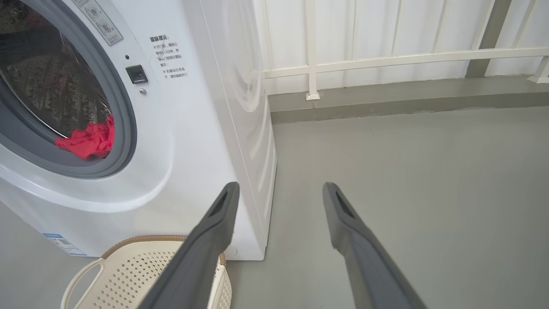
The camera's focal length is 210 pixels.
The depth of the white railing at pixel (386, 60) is 42.3 in.
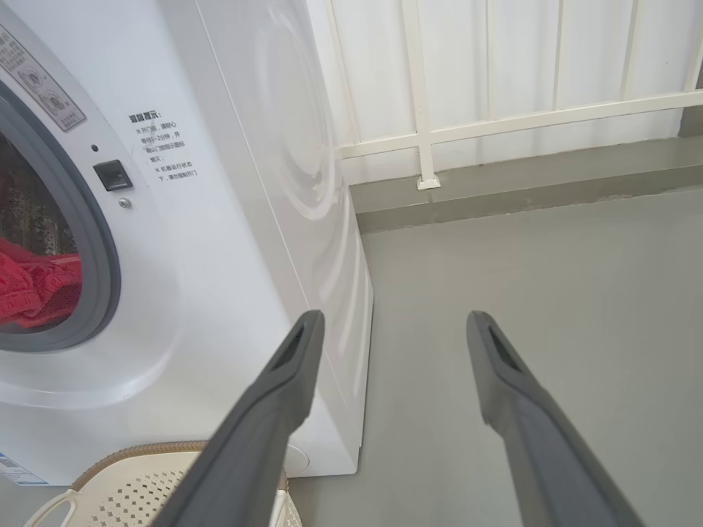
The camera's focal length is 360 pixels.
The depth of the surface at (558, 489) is 2.1 in.
